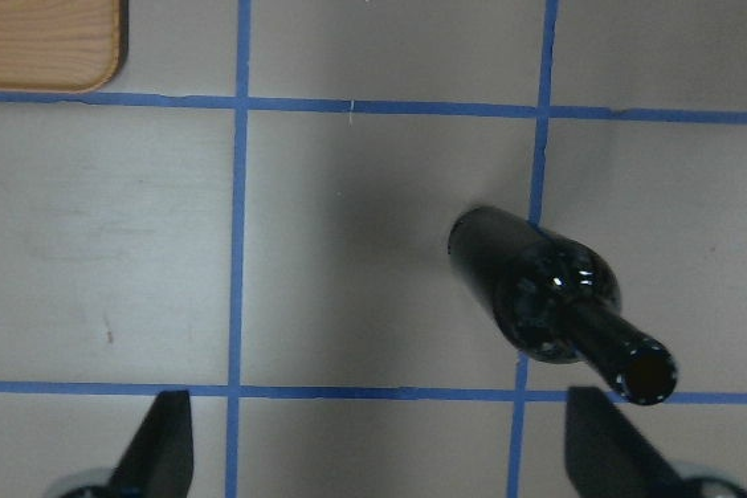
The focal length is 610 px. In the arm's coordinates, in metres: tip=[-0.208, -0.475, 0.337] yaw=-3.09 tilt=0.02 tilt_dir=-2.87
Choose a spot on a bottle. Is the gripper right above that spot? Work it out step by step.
Bottle: at (551, 293)
Going straight down, the gripper lands at: (335, 210)
Offset right in the image ≈ 0.111 m
Offset up in the image ≈ -0.021 m
Image right, in the arm's axes = (cos(yaw), sin(yaw)) = (cos(-3.09), sin(-3.09)) = (-0.999, -0.052)
Image up, in the arm's axes = (-sin(yaw), cos(yaw)) = (0.052, -0.999)
Move = offset right × image right + offset up × image up = 0.111 × (-0.999, -0.052) + (-0.021) × (0.052, -0.999) = (-0.112, 0.015) m
Goal = tip + move = (-0.208, -0.475) + (-0.112, 0.015) = (-0.320, -0.460) m
Distance to move = √((-0.112)² + 0.015²) = 0.113 m
Lined up (within 0.02 m)? 0.113 ≥ 0.02, so no
